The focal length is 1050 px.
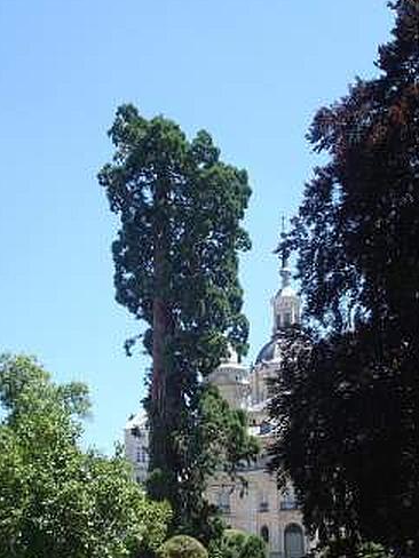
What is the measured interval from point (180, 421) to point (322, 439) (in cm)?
2034

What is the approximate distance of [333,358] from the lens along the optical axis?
2676 cm

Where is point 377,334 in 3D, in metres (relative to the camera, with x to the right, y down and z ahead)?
(4.12, 1.36, 25.64)

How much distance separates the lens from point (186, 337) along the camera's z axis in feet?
158

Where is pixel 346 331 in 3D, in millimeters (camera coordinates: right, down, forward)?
(3610, 1374, 27586)

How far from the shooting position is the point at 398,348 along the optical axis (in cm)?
2535

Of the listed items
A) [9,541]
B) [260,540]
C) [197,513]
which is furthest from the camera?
[260,540]

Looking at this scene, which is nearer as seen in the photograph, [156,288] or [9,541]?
[9,541]

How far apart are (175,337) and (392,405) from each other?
23262 millimetres

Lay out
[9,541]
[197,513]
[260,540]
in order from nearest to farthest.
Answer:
[9,541], [197,513], [260,540]

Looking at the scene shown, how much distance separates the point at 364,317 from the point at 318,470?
4.41 meters

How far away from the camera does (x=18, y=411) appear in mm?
48732

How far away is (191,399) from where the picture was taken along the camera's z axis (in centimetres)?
4839

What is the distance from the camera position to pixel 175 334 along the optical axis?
159 ft

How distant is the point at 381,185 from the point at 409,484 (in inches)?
310

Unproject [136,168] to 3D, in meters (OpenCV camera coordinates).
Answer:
(-3.52, -5.34, 50.86)

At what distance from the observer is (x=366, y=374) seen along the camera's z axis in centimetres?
2598

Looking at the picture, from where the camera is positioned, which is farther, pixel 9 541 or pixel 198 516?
pixel 198 516

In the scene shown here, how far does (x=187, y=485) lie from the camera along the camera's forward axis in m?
47.5

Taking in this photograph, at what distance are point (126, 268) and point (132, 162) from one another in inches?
205

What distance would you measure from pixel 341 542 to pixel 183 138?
83.8 ft

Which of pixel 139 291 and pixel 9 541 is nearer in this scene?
pixel 9 541

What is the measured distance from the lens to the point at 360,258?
24.3 meters
